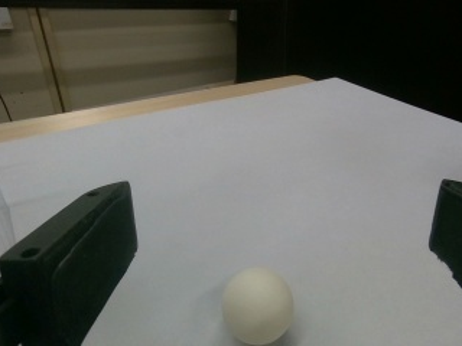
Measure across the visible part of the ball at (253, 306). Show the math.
Actual span ≈ 3.9 cm
Edge pixels: (221, 306), (293, 306)
Span in the image = 293 - 221 = 72 px
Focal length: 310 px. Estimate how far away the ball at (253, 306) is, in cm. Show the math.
Distance from the camera = focal length × actual span / span in the image = 310 × 3.9 / 72 = 16.8 cm
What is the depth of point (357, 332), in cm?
18.9
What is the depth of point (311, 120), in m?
0.452
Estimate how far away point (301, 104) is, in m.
0.499
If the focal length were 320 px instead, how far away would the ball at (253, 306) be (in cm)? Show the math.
Distance from the camera = focal length × actual span / span in the image = 320 × 3.9 / 72 = 17.3 cm
